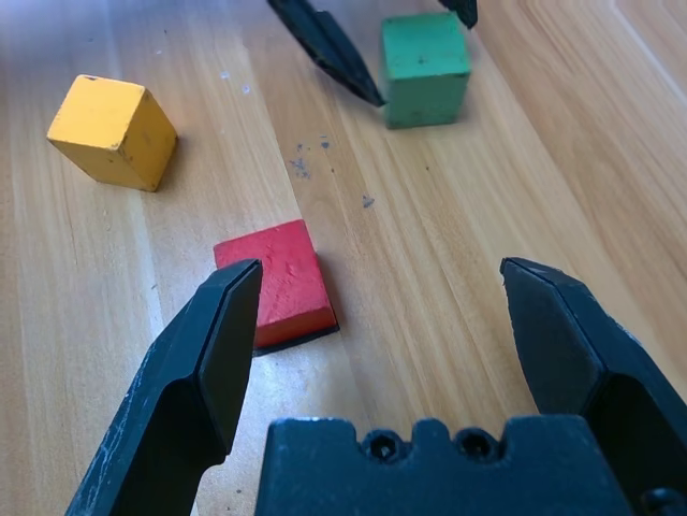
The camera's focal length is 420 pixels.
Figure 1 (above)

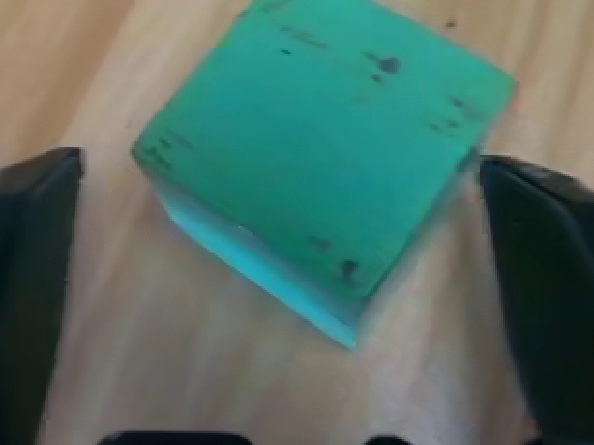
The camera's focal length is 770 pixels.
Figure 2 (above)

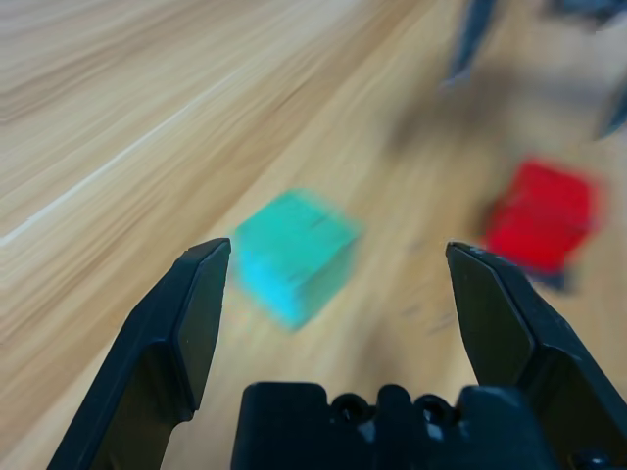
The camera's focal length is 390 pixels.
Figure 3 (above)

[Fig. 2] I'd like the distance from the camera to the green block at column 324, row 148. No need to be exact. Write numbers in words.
One hundred four millimetres
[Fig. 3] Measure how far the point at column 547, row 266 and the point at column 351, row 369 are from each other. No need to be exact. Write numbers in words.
One hundred twenty-three millimetres
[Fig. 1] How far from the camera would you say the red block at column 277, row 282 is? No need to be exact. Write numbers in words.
One hundred sixty-seven millimetres
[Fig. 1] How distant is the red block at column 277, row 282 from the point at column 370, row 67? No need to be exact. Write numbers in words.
One hundred fifty-eight millimetres
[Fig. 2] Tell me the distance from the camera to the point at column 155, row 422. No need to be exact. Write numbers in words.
One hundred thirty-three millimetres
